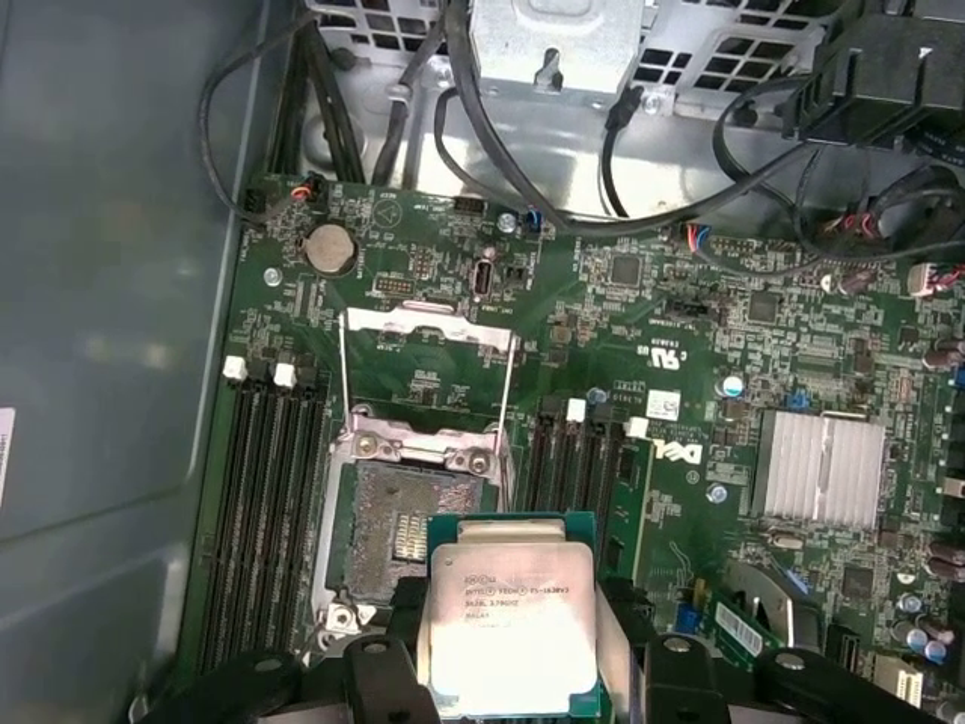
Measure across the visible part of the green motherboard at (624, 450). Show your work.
Actual span ≈ 29.9 cm
Opposite edges: (213, 430), (942, 467)
Span in pixels = √((942 - 213)² + (467 - 430)²) = 730 px
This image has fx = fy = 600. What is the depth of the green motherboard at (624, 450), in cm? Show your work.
Depth = focal length · actual span / span in pixels = 600 · 29.9 / 730 = 24.6 cm
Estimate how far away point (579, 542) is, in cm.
16.1
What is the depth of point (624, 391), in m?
0.246
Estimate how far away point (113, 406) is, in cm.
18.8
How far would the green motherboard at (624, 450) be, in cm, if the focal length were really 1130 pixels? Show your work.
Depth = focal length · actual span / span in pixels = 1130 · 29.9 / 730 = 46.3 cm
